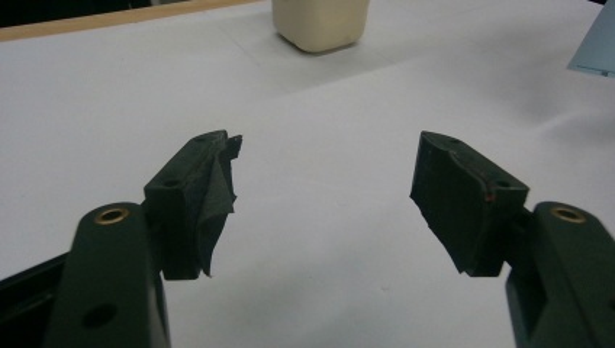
deeper object, point (408, 222) vs point (472, 108)	point (472, 108)
far object point (89, 44) vs point (499, 321)	point (89, 44)
sensor-to-point (209, 316) distance	14.5 centimetres
distance camera to point (97, 106)	24.8 centimetres
line length point (170, 39) to point (408, 222)	30.5 centimetres
point (209, 316) ↔ point (97, 106) distance	20.0 centimetres
